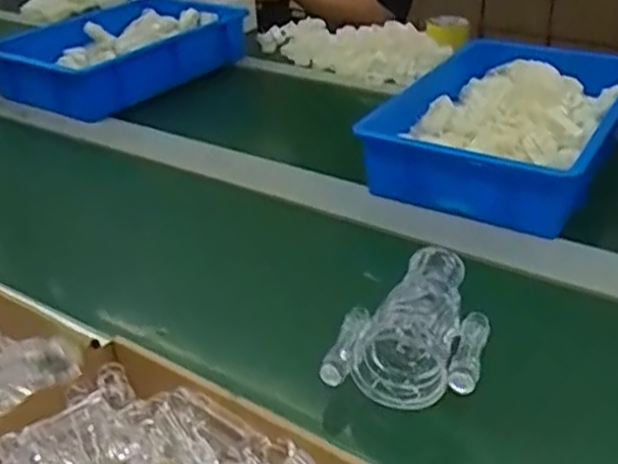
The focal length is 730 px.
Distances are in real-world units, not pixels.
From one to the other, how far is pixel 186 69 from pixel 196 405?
932 millimetres

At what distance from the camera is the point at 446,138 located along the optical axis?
93.5 centimetres

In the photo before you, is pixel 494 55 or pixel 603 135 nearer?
pixel 603 135

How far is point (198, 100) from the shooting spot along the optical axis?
1427 mm

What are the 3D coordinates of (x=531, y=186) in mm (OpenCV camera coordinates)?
(244, -50, 788)

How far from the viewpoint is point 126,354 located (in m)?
0.592

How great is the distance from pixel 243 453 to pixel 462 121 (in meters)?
0.589

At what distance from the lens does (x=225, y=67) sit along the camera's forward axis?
1405mm

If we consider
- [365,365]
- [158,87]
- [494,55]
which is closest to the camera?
[365,365]

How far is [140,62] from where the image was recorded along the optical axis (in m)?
1.235

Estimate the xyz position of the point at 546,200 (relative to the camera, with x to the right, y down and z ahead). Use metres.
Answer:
(0.264, -0.035, 0.799)

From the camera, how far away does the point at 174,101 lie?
1402mm

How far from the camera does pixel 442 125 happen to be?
94.7 centimetres

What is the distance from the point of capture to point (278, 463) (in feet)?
1.637

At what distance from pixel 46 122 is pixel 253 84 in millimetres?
418

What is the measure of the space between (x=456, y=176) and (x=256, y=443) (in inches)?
16.99

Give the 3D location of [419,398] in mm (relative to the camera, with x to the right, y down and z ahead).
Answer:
(90, 136, 595)

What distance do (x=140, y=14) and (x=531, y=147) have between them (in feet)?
3.166

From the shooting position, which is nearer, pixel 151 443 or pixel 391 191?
pixel 151 443

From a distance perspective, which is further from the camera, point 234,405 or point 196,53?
point 196,53

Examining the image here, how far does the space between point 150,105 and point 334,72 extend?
0.348 metres

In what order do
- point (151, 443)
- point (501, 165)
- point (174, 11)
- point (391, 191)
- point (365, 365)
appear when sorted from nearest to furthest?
point (151, 443), point (365, 365), point (501, 165), point (391, 191), point (174, 11)

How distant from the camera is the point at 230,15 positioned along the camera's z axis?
1.343 meters
